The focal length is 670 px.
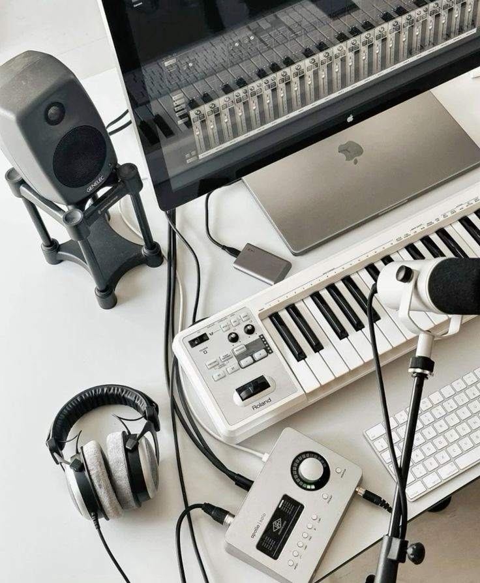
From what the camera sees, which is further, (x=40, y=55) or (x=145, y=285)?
(x=145, y=285)

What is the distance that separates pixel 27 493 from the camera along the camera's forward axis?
87 centimetres

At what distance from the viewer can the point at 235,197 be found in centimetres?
109

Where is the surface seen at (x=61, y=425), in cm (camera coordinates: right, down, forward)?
(-23, 17, 88)

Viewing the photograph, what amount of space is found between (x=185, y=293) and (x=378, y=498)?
0.40 m

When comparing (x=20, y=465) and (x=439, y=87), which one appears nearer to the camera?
(x=20, y=465)

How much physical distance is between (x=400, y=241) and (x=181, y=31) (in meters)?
0.41

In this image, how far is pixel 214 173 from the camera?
0.92 m

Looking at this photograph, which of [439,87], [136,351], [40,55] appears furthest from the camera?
[439,87]

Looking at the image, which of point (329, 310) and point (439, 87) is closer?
point (329, 310)

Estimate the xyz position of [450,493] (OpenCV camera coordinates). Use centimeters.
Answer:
(25, 24, 81)

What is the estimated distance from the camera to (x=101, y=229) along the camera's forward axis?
41.6 inches

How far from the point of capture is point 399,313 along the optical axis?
62cm

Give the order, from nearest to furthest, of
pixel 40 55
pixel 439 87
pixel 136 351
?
1. pixel 40 55
2. pixel 136 351
3. pixel 439 87

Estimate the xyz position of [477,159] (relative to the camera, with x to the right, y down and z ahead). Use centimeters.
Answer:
(37, -21, 105)

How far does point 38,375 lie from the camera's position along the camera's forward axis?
0.95 meters

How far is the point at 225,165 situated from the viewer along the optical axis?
923 millimetres

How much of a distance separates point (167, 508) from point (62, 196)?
42cm

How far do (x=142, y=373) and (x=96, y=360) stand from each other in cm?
7

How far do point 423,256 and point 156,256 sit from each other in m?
0.39

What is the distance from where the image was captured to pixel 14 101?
77cm

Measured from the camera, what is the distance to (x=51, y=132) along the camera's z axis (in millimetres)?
796

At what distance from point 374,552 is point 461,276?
100cm
